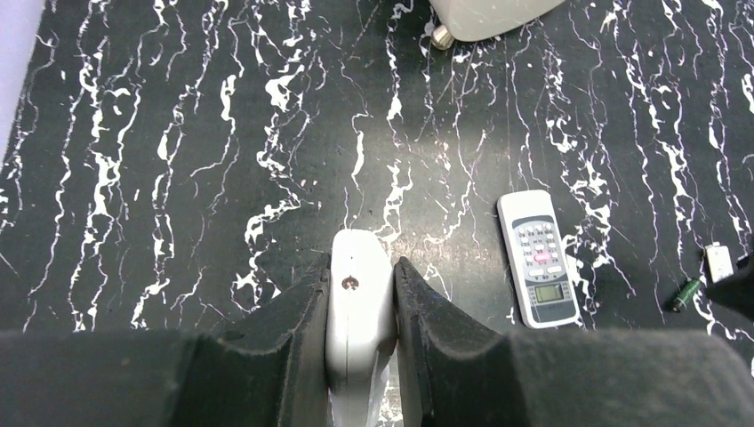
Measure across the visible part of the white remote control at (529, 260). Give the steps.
Real size ≈ 5.5 cm
Edge pixels: (510, 265), (563, 252)
Size in the image = sqrt((563 - 510)^2 + (265 - 252)^2) = 55 px
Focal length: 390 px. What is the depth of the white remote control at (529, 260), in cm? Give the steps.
Depth = focal length * real size / size in the image = 390 * 5.5 / 55 = 39.0 cm
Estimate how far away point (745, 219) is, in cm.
41.9
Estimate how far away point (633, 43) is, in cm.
45.9
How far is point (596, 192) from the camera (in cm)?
41.2
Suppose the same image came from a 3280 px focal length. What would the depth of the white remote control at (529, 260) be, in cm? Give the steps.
Depth = focal length * real size / size in the image = 3280 * 5.5 / 55 = 328.0 cm
